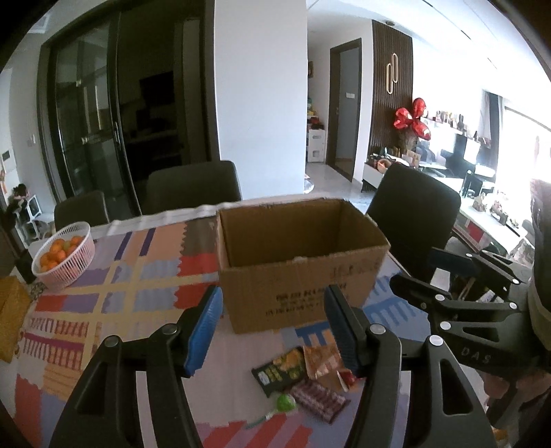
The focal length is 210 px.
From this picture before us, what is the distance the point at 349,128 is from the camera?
9.623 ft

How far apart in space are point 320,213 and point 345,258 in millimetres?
148

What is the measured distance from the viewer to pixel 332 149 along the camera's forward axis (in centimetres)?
343.9

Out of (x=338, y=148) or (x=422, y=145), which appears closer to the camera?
(x=422, y=145)

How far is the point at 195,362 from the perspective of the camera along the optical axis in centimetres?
7.0

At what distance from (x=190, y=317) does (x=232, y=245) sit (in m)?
0.301

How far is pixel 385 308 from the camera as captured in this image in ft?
1.138

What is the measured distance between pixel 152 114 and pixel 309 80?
342.1 cm

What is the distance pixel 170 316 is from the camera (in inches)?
13.39

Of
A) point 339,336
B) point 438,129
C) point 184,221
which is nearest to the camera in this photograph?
point 339,336

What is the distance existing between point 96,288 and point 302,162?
1.439 m

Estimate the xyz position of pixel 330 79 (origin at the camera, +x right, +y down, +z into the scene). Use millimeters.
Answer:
(949, -2542, 2702)

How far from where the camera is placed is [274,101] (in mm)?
1180

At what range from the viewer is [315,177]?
2.998 meters

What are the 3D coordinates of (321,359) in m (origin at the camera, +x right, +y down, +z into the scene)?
(0.067, 0.173, 0.250)

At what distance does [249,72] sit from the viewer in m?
1.035

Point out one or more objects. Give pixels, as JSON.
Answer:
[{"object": "bright window", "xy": [527, 138]}]

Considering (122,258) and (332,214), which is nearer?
(332,214)
